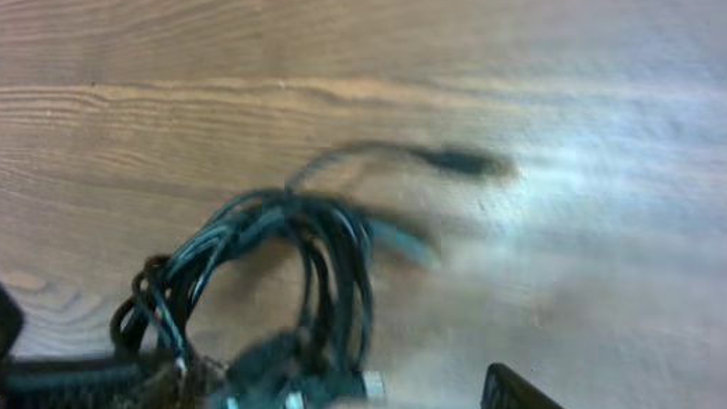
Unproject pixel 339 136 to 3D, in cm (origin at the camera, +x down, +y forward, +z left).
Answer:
(-3.9, 26.6, 1.4)

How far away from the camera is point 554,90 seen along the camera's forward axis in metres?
0.223

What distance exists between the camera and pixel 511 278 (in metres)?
0.225

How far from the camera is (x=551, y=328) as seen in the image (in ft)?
0.710

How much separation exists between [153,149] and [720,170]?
0.329m

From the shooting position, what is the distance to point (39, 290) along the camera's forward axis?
36.6cm

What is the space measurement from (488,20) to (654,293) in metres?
0.153

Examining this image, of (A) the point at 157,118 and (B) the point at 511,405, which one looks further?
(A) the point at 157,118

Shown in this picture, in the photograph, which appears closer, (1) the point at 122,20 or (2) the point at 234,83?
(2) the point at 234,83

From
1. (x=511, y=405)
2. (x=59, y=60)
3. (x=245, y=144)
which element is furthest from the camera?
(x=59, y=60)

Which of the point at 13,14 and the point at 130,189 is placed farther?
the point at 13,14

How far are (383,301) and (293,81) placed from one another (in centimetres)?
14.3

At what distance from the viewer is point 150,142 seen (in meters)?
0.325

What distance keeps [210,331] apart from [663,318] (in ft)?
0.828

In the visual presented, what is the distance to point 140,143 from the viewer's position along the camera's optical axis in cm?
32.9

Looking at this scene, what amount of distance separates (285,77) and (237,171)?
0.220 feet

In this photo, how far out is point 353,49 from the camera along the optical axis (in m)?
0.266

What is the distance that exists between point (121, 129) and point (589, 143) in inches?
12.40

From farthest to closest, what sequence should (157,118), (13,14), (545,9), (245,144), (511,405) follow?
(13,14) → (157,118) → (245,144) → (545,9) → (511,405)

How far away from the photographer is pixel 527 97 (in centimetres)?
22.8

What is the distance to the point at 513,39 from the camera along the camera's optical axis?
0.232 meters

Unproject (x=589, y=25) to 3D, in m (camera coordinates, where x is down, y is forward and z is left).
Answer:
(-0.084, 0.219, -0.106)

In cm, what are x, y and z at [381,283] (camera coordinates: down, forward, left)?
(4.4, 25.1, -1.0)
